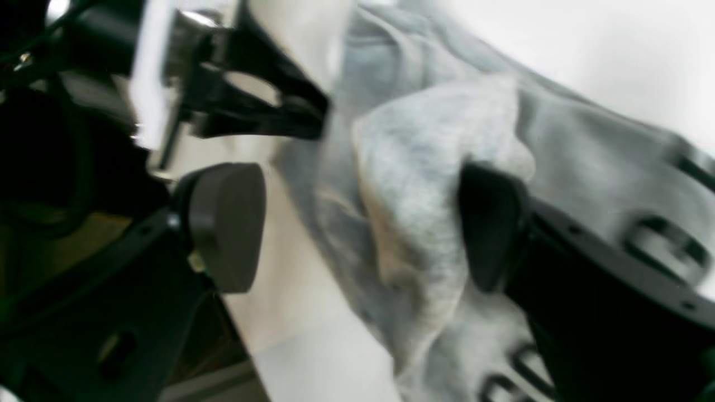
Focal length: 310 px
### Report the depth value at the spot at 237,383. Report lengths in inches. No need to be exact. Just the number.
11

